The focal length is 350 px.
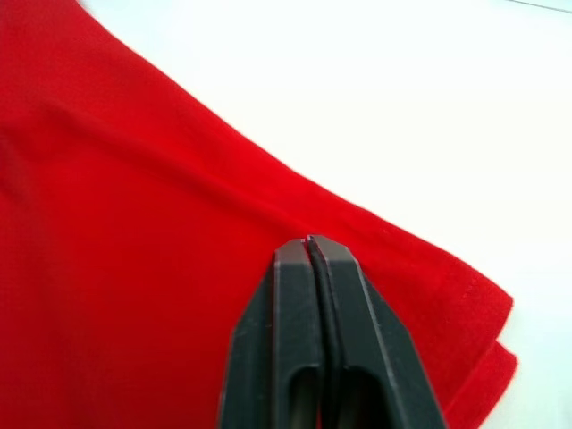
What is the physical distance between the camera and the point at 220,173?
131 millimetres

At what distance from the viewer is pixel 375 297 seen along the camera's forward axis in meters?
0.066

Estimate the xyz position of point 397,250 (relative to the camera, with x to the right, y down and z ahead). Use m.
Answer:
(0.034, 0.012, 0.109)

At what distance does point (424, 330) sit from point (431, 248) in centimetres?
2.6

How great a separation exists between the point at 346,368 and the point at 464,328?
2.12 inches

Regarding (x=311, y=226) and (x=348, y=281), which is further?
(x=311, y=226)

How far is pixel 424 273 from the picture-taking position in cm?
10.2

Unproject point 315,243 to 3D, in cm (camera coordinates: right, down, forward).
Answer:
(0.7, 0.7, 8.0)

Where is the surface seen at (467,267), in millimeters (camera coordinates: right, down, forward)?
(52, 16, 100)

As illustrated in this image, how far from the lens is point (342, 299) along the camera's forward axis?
0.063 meters

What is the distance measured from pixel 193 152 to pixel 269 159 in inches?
1.21

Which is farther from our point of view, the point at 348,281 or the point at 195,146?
the point at 195,146

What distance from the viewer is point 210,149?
137mm

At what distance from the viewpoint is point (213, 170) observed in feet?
0.434

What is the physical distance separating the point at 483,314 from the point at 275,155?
8.7 cm

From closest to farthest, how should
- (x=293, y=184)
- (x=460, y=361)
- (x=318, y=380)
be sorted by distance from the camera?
(x=318, y=380) < (x=460, y=361) < (x=293, y=184)

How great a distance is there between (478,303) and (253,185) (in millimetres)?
80

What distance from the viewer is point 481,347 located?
90 mm

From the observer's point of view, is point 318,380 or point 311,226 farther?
point 311,226

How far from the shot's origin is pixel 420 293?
9.8 centimetres

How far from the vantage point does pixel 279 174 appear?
5.11 inches

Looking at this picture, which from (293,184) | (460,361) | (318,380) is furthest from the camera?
(293,184)

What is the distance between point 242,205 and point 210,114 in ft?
0.175
